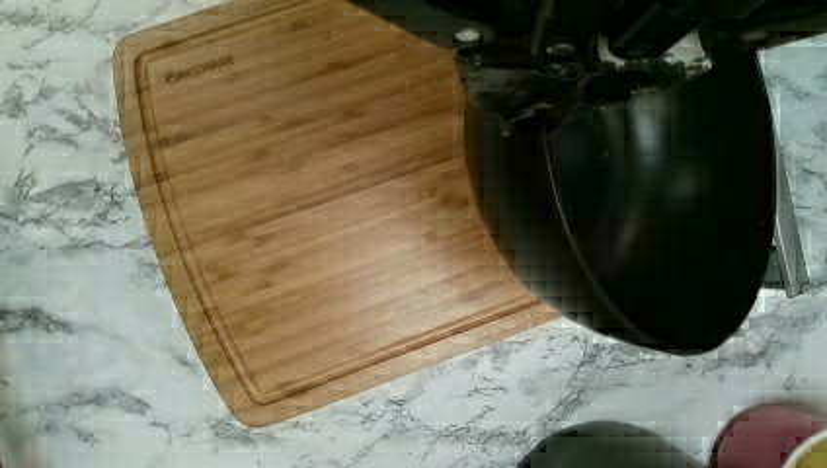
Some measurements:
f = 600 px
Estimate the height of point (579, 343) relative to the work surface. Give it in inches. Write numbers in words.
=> zero inches
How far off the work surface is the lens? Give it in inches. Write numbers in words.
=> eighteen inches
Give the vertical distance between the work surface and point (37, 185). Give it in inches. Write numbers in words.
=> zero inches
